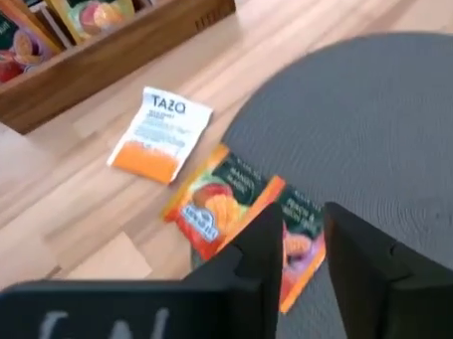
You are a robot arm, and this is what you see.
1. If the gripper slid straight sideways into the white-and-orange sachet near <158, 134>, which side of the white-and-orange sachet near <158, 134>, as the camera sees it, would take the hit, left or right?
right
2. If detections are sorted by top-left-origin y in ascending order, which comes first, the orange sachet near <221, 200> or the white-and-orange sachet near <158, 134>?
the white-and-orange sachet
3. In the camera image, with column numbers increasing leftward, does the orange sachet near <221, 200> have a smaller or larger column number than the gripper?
larger
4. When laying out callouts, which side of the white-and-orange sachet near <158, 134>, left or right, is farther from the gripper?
left
